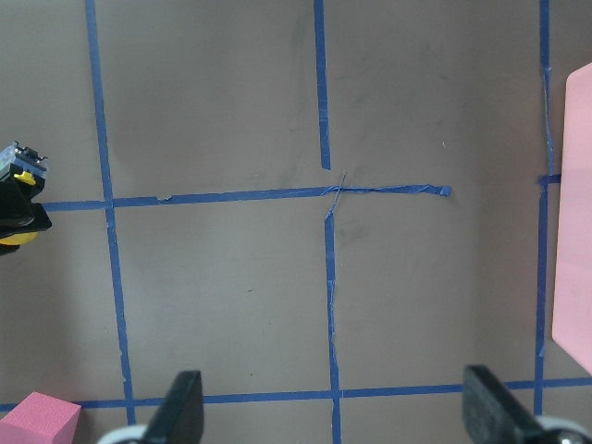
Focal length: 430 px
(1) From the camera, how far is the surface at column 208, row 404? Roughly is fine.
Solution: 503 millimetres.
(2) Say whether the surface at column 351, row 363 is located less than 700 millimetres from the camera that shot this. (yes/no)
Solution: Yes.
(3) What distance is the surface at column 274, row 65 from the camera at? Roughly is fine.
Solution: 453 millimetres.
